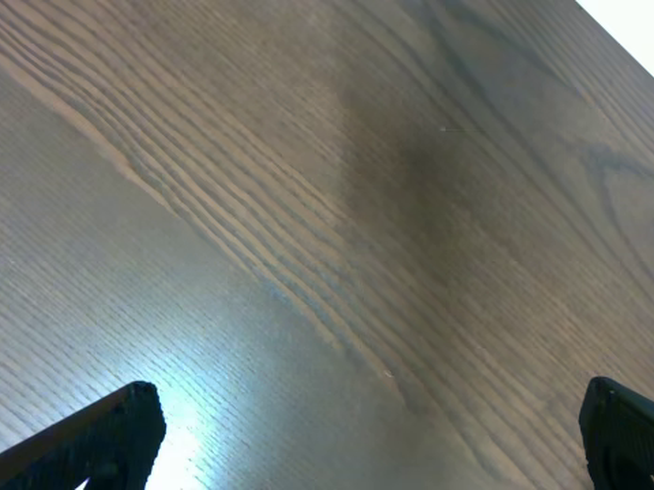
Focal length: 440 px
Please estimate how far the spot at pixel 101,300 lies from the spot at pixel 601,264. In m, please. Somewhere around 0.385 m.
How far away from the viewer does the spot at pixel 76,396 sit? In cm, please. Looks like 30.9 cm.
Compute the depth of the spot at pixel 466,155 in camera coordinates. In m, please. Maybe 0.346 m.
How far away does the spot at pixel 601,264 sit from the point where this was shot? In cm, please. Maybe 35.0 cm.
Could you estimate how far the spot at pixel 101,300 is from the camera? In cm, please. Estimated at 31.5 cm.
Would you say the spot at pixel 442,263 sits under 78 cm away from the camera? yes
